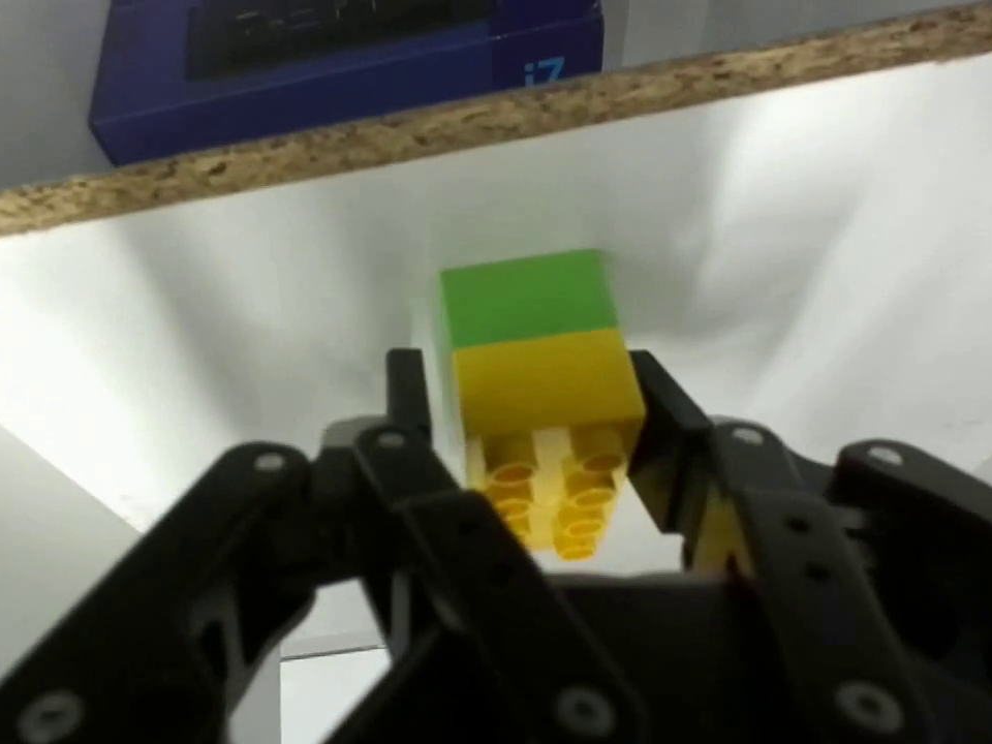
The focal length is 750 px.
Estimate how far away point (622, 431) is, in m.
0.143
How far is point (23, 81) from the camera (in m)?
0.223
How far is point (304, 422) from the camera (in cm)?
19.3
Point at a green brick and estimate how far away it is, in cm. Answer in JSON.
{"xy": [528, 298], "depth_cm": 15.2}
